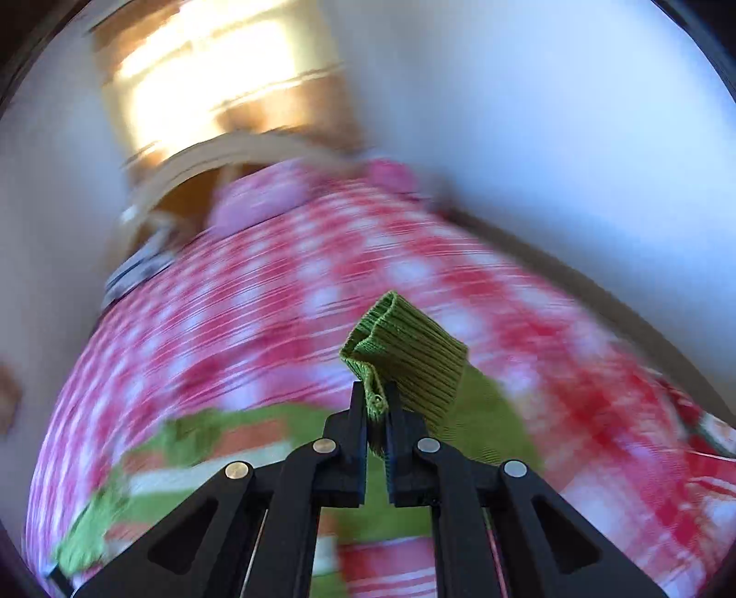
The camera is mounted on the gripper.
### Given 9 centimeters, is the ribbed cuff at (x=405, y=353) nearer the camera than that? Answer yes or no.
no

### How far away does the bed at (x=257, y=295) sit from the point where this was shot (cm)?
61.4 centimeters from the camera.

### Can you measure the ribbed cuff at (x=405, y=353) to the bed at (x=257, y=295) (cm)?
Around 56.2 centimeters, point to point.

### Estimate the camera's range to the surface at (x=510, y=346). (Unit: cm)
Maybe 33.2 centimeters.

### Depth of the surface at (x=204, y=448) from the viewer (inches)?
About 12.3 inches.

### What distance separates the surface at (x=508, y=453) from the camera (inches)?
The surface at (x=508, y=453) sits about 8.5 inches away.

